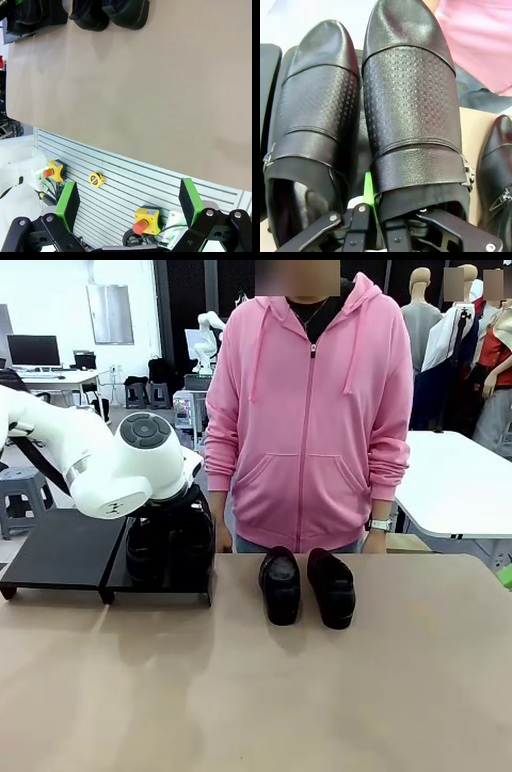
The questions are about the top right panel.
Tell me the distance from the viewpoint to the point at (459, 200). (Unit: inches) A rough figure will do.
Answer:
Approximately 4 inches.
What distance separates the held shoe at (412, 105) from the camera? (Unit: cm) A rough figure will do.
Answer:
The depth is 11 centimeters.
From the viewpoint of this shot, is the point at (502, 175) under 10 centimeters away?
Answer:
No
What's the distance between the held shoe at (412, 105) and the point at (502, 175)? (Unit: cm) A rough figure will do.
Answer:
Approximately 25 centimeters.
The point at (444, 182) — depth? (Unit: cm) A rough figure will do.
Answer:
I'd say 9 centimeters.
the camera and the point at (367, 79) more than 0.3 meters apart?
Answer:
No
